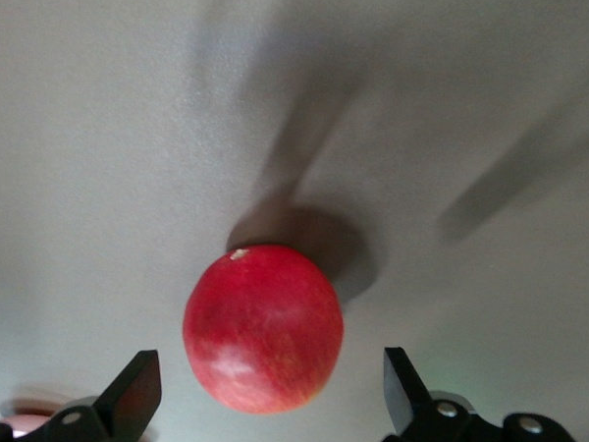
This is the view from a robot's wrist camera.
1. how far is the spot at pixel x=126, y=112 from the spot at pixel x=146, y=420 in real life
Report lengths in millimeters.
In the real scene, the spot at pixel x=146, y=420 and the spot at pixel x=126, y=112 are separated by 122 millimetres, point to point.
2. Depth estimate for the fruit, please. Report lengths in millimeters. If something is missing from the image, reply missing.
From where the picture was taken, the fruit is about 149 millimetres away.
